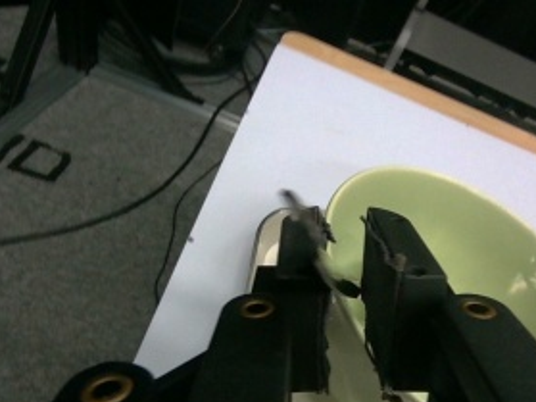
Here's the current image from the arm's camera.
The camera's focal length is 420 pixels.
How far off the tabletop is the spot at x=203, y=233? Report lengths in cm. about 0.0 cm
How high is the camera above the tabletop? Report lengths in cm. about 15.8 cm
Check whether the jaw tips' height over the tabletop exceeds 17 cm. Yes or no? no
